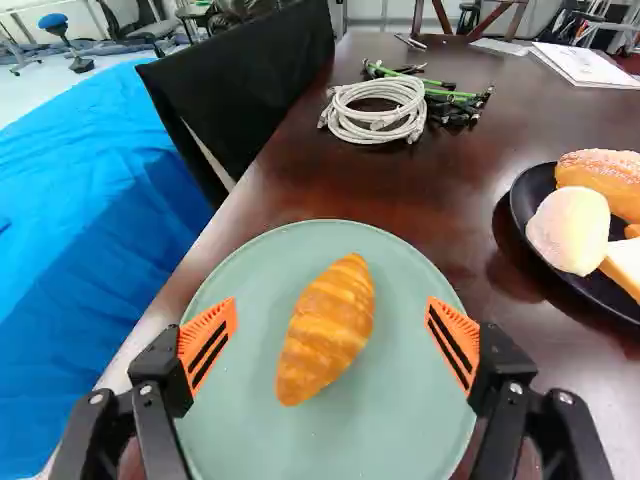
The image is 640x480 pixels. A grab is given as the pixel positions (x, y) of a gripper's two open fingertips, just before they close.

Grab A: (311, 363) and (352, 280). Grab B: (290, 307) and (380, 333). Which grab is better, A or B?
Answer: B

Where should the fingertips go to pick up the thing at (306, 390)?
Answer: [[286, 308], [383, 334]]

